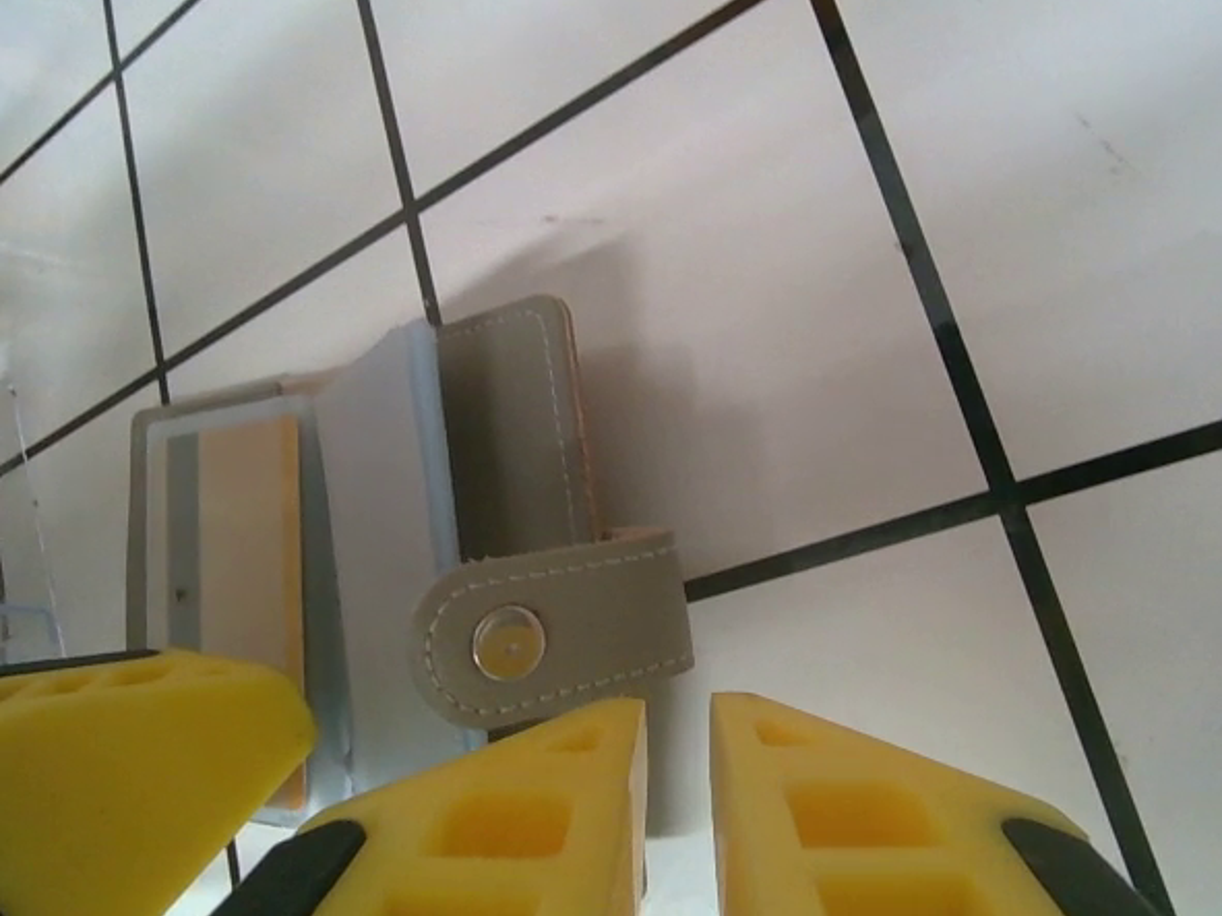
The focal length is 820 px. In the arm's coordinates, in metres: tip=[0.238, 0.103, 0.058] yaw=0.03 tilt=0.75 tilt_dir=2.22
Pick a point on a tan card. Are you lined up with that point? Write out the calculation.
Tan card: at (253, 532)
Going straight down, the gripper lands at: (819, 672)
Offset right in the image ~ -0.125 m
Offset up in the image ~ 0.026 m
Image right, in the arm's axes = (cos(yaw), sin(yaw)) = (cos(0.03), sin(0.03)) = (1.000, 0.030)
Image up, in the arm's axes = (-sin(yaw), cos(yaw)) = (-0.030, 1.000)
Move = offset right * image right + offset up * image up = -0.125 * (1.000, 0.030) + 0.026 * (-0.030, 1.000) = (-0.126, 0.022) m
Goal = tip + move = (0.238, 0.103) + (-0.126, 0.022) = (0.112, 0.125) m
Distance to move = sqrt((-0.126)**2 + 0.022**2) = 0.128 m
Lined up (within 0.02 m)? 0.128 >= 0.02, so no
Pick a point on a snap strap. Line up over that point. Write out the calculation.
Snap strap: at (555, 646)
Going straight down, the gripper lands at: (819, 672)
Offset right in the image ~ -0.021 m
Offset up in the image ~ 0.009 m
Image right, in the arm's axes = (cos(yaw), sin(yaw)) = (cos(0.03), sin(0.03)) = (1.000, 0.030)
Image up, in the arm's axes = (-sin(yaw), cos(yaw)) = (-0.030, 1.000)
Move = offset right * image right + offset up * image up = -0.021 * (1.000, 0.030) + 0.009 * (-0.030, 1.000) = (-0.021, 0.008) m
Goal = tip + move = (0.238, 0.103) + (-0.021, 0.008) = (0.217, 0.111) m
Distance to move = sqrt((-0.021)**2 + 0.008**2) = 0.022 m
Lined up before the move (within 0.02 m)? 0.022 >= 0.02, so no
